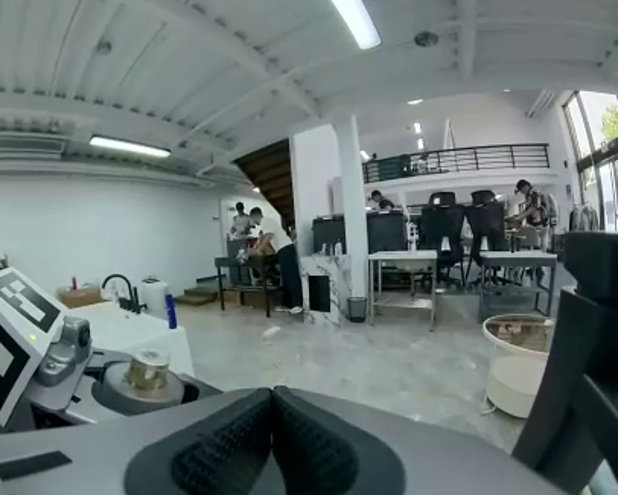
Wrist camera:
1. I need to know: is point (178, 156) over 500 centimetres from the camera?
No
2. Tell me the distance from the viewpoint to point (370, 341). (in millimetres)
Roughly 2376 millimetres
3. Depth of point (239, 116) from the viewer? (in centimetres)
Roughly 333.5 centimetres
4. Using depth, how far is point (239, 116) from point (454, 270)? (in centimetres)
Roughly 407.7 centimetres
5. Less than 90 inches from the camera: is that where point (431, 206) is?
No
